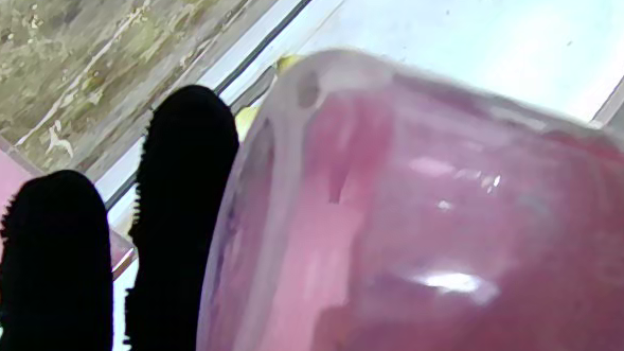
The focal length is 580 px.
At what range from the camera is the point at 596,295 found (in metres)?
0.072

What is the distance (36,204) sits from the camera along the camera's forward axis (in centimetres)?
11.4

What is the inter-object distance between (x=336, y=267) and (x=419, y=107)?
0.023 meters

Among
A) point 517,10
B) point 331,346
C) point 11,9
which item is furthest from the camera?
point 517,10

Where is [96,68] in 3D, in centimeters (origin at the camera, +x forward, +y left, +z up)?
(36.6, 13.2, 6.5)

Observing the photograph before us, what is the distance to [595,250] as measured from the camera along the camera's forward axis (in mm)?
72

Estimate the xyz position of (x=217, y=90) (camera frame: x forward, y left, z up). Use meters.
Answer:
(0.590, 0.093, 0.083)

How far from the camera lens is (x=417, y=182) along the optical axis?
0.069m

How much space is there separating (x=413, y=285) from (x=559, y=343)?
0.070 ft

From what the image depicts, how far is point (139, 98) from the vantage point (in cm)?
47.2

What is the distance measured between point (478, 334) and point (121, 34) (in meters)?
0.341

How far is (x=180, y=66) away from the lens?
1.679 ft

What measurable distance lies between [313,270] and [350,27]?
0.589m

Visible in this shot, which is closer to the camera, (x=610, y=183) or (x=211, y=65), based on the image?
(x=610, y=183)

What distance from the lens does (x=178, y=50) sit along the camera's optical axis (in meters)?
0.474

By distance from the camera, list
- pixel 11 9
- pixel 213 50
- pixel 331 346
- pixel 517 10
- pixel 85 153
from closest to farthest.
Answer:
1. pixel 331 346
2. pixel 11 9
3. pixel 85 153
4. pixel 213 50
5. pixel 517 10

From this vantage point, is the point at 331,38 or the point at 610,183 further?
the point at 331,38

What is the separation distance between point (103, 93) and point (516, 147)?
371 mm

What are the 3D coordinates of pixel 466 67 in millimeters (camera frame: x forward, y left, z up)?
(623, -166, 114)

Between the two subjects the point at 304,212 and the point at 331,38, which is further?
the point at 331,38

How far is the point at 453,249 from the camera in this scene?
69 mm

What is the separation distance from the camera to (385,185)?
0.069m
